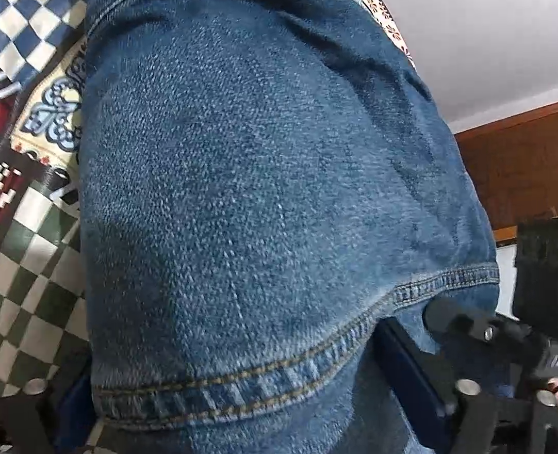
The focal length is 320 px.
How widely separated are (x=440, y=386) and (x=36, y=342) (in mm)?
141

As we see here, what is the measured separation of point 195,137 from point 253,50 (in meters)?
0.04

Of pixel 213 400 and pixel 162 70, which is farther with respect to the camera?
pixel 162 70

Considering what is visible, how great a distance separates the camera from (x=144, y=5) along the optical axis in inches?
3.42

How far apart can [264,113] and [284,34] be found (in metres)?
0.04

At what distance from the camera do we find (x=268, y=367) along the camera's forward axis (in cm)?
6.6

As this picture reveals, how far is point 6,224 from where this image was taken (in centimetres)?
9.3

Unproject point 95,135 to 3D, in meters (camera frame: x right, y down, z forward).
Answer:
(-0.057, -0.029, 0.085)

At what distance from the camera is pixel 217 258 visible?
0.232ft

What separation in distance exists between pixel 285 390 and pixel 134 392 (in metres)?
0.04

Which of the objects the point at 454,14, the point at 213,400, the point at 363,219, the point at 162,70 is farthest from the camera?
the point at 454,14

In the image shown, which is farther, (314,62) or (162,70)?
(314,62)

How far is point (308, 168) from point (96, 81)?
0.267 ft

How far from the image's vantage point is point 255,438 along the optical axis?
64 mm

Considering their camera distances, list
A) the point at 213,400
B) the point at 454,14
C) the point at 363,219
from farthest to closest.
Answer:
the point at 454,14 → the point at 363,219 → the point at 213,400

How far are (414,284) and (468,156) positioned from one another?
2186 mm

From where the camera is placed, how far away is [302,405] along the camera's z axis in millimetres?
71

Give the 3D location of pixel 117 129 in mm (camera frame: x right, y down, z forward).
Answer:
(-47, -29, 81)

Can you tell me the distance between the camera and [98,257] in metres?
0.07

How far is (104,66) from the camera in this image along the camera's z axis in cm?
9.0

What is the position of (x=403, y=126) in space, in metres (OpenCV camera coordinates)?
(0.057, -0.046, 0.133)

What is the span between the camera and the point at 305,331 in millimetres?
73
